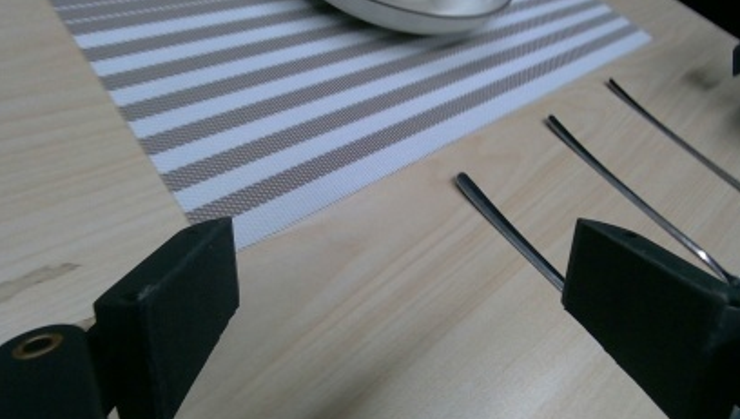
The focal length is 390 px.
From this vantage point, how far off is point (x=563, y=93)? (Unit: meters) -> 0.284 meters
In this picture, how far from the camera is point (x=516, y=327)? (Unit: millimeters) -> 169 millimeters
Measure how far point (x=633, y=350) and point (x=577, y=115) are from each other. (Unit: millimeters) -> 235 millimeters
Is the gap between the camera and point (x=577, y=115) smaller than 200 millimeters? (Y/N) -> N
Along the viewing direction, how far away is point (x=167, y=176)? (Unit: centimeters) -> 16.8 centimeters
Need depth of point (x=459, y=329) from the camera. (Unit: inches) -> 6.4 inches
